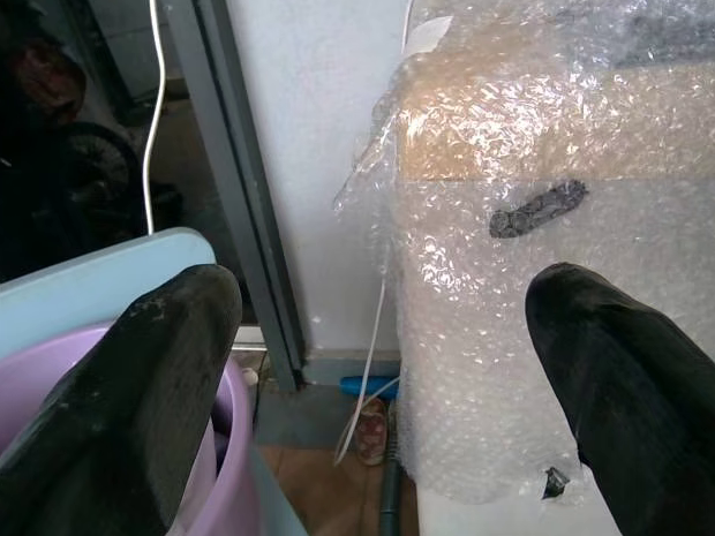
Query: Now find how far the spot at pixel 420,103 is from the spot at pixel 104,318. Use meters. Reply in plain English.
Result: The real-world distance between the spot at pixel 104,318 and the spot at pixel 420,103 is approximately 0.461 meters.
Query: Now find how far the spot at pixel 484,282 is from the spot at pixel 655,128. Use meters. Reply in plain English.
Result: The real-world distance between the spot at pixel 655,128 and the spot at pixel 484,282 is approximately 0.112 meters.
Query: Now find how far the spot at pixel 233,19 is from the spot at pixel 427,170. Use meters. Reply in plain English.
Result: The real-world distance between the spot at pixel 427,170 and the spot at pixel 233,19 is approximately 0.660 meters.
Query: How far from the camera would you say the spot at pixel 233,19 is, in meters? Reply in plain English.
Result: The spot at pixel 233,19 appears at a camera distance of 0.761 meters.
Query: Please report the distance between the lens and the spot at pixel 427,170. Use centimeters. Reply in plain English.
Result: The distance between the lens and the spot at pixel 427,170 is 25.6 centimeters.
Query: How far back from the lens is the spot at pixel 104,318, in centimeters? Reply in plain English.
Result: The camera sees the spot at pixel 104,318 at a depth of 54.1 centimeters.
